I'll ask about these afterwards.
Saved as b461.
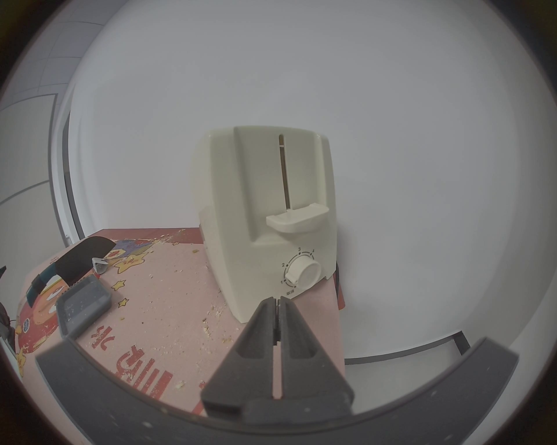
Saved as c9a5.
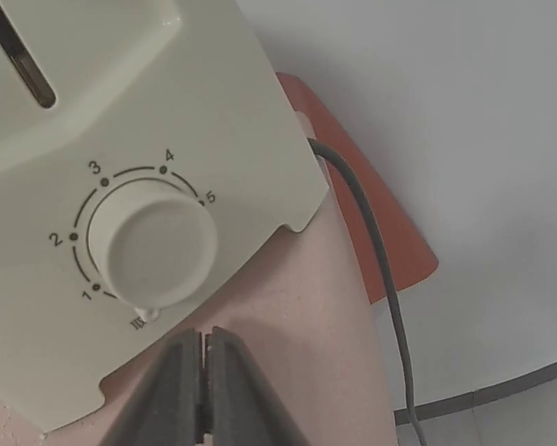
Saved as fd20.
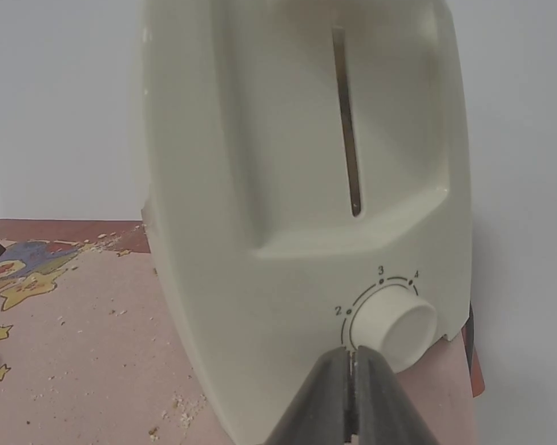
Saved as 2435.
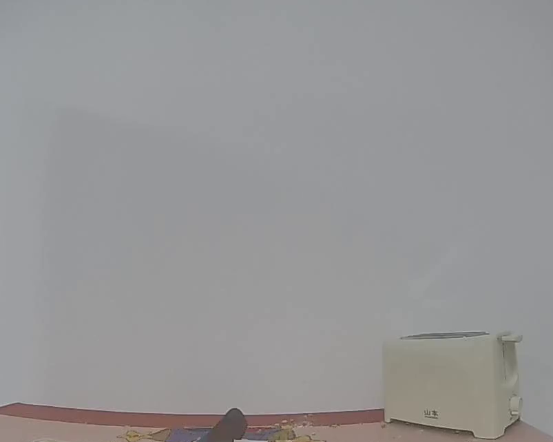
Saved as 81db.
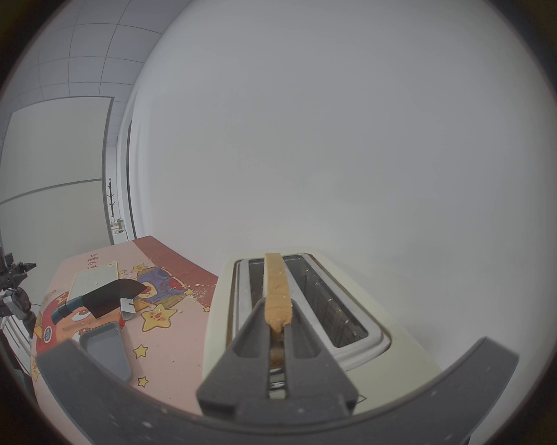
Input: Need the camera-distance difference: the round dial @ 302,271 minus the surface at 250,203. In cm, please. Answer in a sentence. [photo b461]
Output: The depth offset of the round dial @ 302,271 relative to the surface at 250,203 is 2.2 cm.
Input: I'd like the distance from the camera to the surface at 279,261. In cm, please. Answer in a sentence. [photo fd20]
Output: Relative to the camera, the surface at 279,261 sits at a depth of 8.5 cm.
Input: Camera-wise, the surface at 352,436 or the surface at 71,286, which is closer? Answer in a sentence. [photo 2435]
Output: Of the surface at 352,436 and the surface at 71,286, the shallower in depth is the surface at 352,436.
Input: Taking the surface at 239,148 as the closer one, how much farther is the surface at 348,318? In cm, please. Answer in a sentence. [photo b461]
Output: Compared with the surface at 239,148, the surface at 348,318 is farther from the lens by 31.3 cm.
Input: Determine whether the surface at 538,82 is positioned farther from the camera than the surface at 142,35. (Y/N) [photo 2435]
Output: N.
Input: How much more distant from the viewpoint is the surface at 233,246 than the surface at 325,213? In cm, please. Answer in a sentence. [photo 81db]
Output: The depth offset of the surface at 233,246 relative to the surface at 325,213 is 12.7 cm.
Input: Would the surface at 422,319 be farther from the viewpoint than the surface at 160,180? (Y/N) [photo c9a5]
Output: Y.
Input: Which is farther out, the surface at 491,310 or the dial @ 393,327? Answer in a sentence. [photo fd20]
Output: From the camera's viewpoint, the farther of the surface at 491,310 and the dial @ 393,327 is the surface at 491,310.
